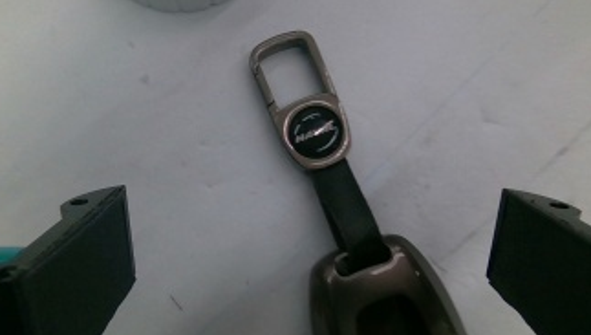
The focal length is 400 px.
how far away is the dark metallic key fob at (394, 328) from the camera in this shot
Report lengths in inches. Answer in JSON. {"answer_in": 4}
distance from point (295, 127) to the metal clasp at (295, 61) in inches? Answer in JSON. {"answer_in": 1}
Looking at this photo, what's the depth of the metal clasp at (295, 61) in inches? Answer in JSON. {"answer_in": 5}
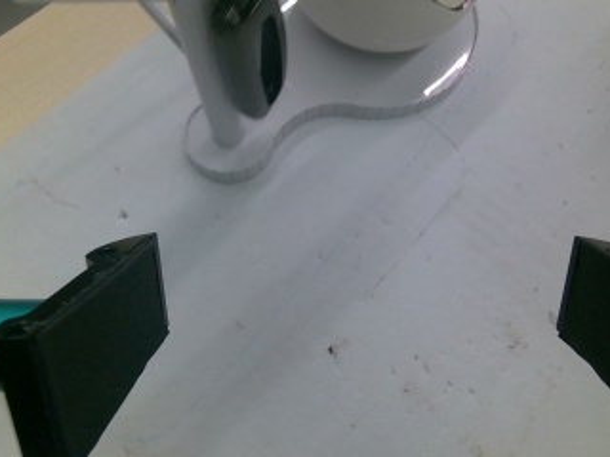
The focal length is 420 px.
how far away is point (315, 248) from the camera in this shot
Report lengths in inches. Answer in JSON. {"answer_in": 10}
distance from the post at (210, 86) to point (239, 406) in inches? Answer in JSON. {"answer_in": 7}
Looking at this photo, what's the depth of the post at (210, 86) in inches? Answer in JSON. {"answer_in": 8}
